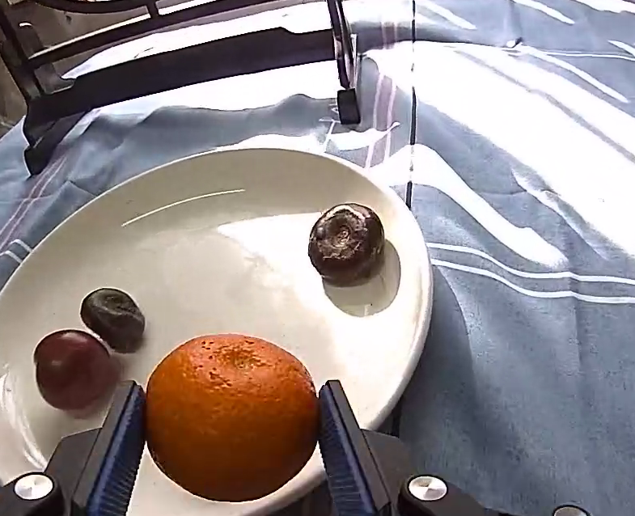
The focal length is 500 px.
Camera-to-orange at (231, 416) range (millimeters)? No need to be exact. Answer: 106 mm
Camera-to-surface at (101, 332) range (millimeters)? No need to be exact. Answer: 245 mm
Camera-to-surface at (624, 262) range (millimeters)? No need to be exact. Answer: 246 mm
